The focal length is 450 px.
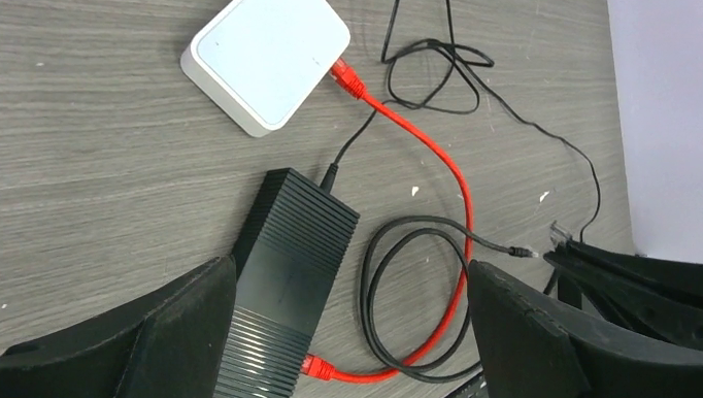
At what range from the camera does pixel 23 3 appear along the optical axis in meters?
0.218

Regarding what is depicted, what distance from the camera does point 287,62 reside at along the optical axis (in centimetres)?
27.9

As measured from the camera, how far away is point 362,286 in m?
0.343

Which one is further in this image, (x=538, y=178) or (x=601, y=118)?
(x=601, y=118)

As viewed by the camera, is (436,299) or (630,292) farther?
(436,299)

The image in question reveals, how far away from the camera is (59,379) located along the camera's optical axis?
60mm

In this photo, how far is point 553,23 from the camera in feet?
1.904

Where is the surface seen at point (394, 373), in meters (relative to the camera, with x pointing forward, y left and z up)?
(0.352, -0.035, -0.140)

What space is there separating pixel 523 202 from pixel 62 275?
447mm

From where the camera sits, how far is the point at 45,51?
223mm

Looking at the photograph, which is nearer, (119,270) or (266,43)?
(119,270)

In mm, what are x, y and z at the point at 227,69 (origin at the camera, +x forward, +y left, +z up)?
(256, 71, 74)

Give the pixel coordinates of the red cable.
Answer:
(441, 156)

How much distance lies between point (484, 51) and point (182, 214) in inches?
14.24

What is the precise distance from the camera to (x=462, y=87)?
44.4 cm

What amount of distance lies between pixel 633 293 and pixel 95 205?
307mm

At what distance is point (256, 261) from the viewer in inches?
10.26

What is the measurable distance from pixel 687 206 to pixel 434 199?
0.537 m
